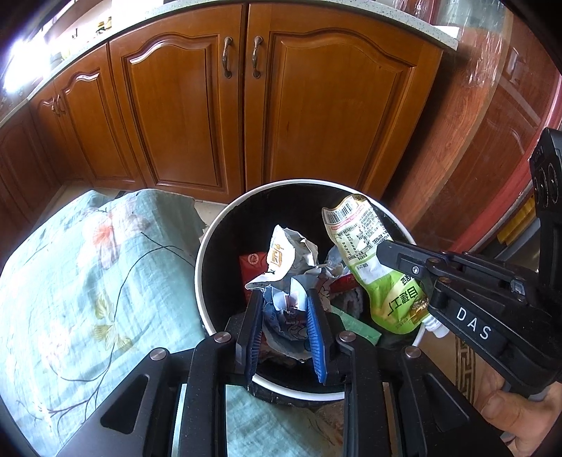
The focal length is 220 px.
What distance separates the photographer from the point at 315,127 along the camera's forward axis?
20.03 inches

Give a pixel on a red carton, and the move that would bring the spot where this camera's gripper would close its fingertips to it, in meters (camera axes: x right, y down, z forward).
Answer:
(251, 264), offset (-0.033, -0.011, 0.088)

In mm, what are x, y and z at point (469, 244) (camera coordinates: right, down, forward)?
(329, 6, 279)

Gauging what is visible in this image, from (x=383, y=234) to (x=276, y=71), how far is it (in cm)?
47.0

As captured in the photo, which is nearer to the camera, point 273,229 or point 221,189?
point 273,229

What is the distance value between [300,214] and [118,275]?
8.12 inches

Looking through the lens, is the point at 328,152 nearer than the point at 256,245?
No

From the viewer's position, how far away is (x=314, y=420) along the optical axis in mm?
147

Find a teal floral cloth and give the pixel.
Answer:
(88, 281)

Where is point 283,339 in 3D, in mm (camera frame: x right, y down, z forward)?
(0, 57, 117)

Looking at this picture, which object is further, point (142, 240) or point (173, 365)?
point (142, 240)

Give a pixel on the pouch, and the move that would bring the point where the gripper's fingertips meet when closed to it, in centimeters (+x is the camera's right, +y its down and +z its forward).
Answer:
(365, 246), offset (6.4, -3.0, 3.0)

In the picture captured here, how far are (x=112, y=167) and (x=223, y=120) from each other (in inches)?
24.30

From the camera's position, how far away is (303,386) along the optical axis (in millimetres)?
122

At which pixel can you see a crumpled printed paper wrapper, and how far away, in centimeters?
[285,316], 11.3 centimeters

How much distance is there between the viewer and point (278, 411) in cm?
12.5

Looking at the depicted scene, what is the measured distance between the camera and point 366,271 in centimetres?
15.8

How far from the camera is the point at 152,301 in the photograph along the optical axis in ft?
0.504

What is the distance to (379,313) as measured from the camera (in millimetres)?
153

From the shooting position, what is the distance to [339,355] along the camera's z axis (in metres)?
0.072

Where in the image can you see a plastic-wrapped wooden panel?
[485, 123]

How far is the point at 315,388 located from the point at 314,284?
7.4 centimetres
